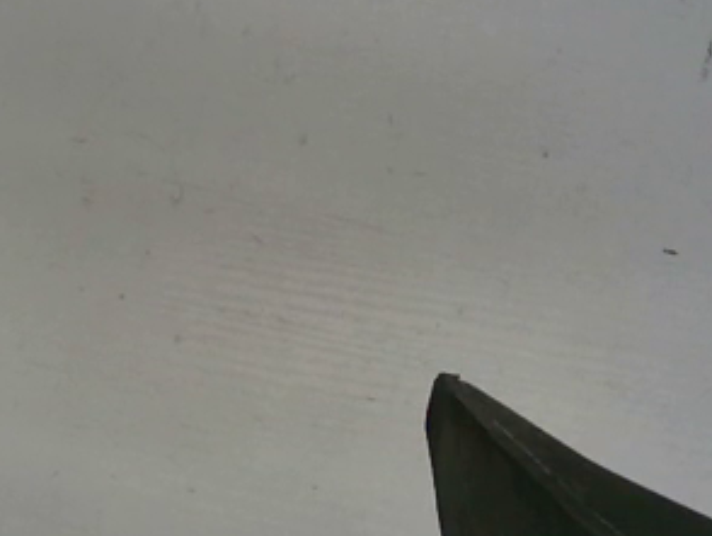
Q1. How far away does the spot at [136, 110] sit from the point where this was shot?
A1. 32.7cm

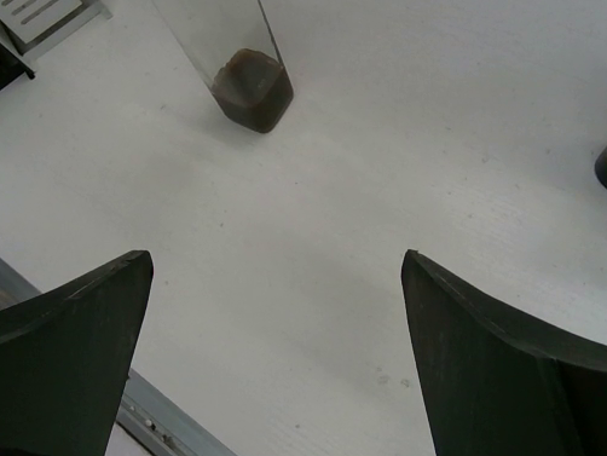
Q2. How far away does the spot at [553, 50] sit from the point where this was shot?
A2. 39.0cm

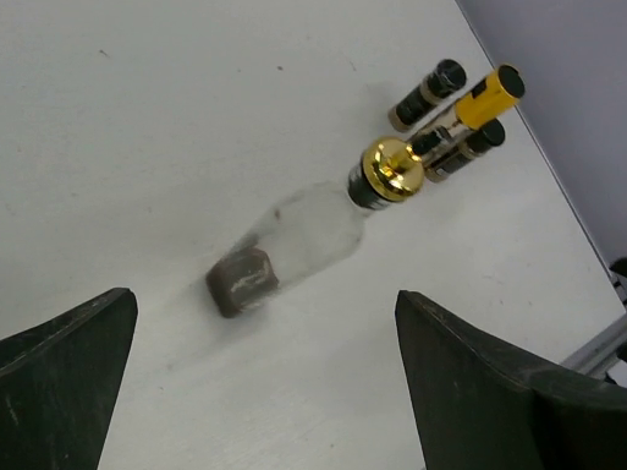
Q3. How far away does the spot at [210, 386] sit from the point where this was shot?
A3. 43.1cm

